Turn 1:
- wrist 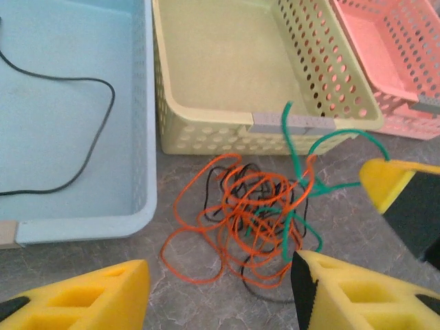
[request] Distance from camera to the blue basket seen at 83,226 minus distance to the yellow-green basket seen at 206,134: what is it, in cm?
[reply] roughly -9.5 cm
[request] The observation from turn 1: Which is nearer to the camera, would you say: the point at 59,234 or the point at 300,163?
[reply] the point at 59,234
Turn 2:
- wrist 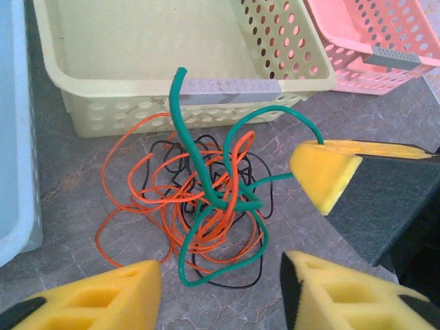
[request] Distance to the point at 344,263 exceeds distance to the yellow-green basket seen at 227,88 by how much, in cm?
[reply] roughly 8.9 cm
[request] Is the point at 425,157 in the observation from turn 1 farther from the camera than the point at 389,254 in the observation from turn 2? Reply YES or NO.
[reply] YES
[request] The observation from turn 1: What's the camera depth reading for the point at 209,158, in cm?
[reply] roughly 27.3 cm
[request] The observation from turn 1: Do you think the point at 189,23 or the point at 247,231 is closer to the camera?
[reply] the point at 247,231
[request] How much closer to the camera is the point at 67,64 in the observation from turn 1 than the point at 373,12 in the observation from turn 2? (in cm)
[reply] 13.5 cm
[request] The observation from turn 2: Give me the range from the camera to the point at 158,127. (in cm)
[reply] roughly 22.3 cm
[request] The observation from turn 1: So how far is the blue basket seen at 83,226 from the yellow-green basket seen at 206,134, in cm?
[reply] roughly 12.5 cm
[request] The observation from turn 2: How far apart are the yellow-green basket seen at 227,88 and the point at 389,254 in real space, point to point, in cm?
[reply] roughly 12.8 cm
